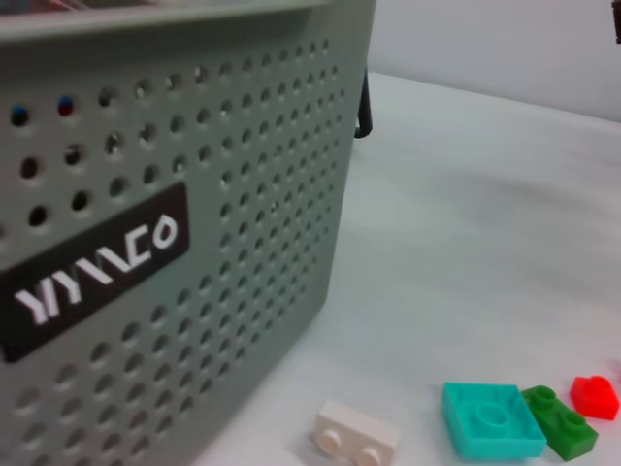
depth diff the spot at pixel column 524, row 311 - the white block at pixel column 358, row 435: 10.8 centimetres
depth diff the spot at pixel column 467, row 147 - the spot at pixel column 190, row 245: 40.3 centimetres
depth diff the spot at pixel column 317, row 67 - the spot at pixel column 79, row 343: 6.6 centimetres
camera range to the spot at pixel column 571, row 219: 44.0 centimetres
the spot at pixel column 385, row 107 observed depth: 66.5 centimetres
real distance the spot at pixel column 317, row 67 to the white block at pixel column 358, row 435: 13.3 centimetres
